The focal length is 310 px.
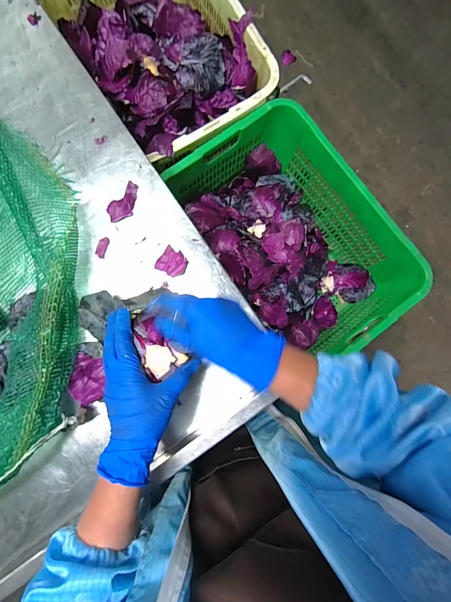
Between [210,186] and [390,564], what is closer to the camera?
[390,564]

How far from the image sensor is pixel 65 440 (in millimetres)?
455

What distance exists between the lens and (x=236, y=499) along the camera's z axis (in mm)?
338

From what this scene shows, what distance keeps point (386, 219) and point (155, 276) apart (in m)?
0.57

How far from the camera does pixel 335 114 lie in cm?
136.6

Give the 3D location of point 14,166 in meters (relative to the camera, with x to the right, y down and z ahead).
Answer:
(-0.327, -0.208, 0.474)

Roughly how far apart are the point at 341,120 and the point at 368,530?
1.55m

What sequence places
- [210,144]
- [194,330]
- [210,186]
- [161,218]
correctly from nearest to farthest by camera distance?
[194,330] < [161,218] < [210,144] < [210,186]

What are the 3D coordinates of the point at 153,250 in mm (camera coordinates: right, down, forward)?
(-114, -80, 484)

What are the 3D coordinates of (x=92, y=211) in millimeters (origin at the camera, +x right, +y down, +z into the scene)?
(-217, -145, 497)

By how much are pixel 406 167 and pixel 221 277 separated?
1293mm

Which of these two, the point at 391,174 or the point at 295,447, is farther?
the point at 391,174

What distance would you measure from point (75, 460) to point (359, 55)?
1.85 meters

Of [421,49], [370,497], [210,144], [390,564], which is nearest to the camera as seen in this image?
[390,564]

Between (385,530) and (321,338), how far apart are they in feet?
2.25

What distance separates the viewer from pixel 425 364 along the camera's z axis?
4.124 ft

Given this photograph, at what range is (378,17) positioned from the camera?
141.4cm

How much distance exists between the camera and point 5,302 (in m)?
0.46

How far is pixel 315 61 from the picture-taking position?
1401 mm

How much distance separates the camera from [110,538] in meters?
0.29

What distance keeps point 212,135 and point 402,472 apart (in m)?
0.73

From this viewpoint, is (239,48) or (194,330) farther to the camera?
(239,48)

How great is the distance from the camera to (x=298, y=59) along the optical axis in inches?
55.02
